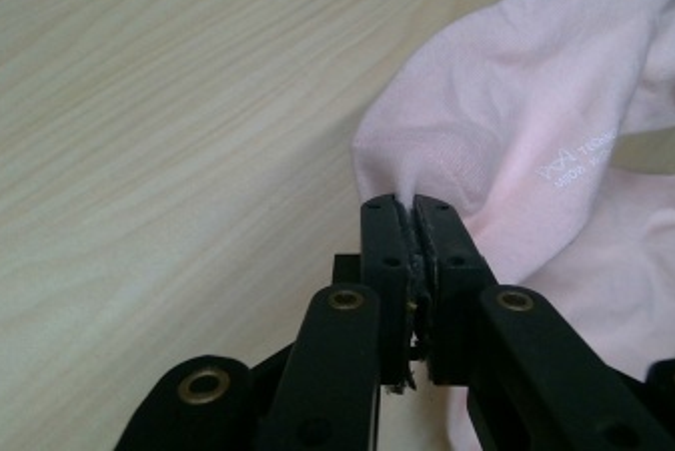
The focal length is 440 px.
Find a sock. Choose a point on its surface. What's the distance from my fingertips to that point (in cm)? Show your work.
Where the fingertips would meet: at (403, 239), depth: about 11.4 cm
Sock: at (499, 113), depth: about 11.9 cm
Ahead = object depth - fingertip depth = 11.9 - 11.4 = 0.5 cm
Right of the fingertips: about 2.7 cm
Down from the fingertips: about -3.4 cm
Total distance = sqrt(ahead^2 + right^2 + down^2) = sqrt(0.5^2 + 2.7^2 + (-3.4)^2) = 4.4 cm
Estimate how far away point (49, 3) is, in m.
0.221
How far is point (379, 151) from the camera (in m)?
0.109
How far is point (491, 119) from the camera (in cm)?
11.7
